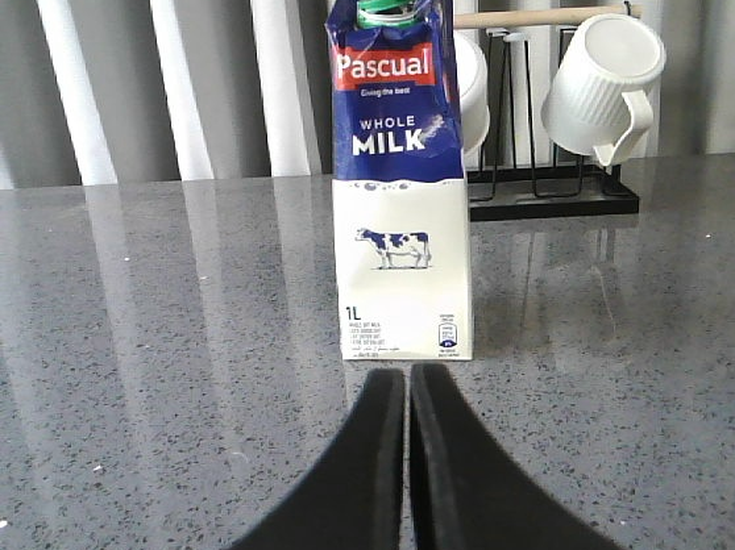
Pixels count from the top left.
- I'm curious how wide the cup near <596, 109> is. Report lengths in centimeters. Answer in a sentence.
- The cup near <596, 109> is approximately 8.1 cm in width.
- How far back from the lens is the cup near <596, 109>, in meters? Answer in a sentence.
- In this image, the depth of the cup near <596, 109> is roughly 0.530 m.
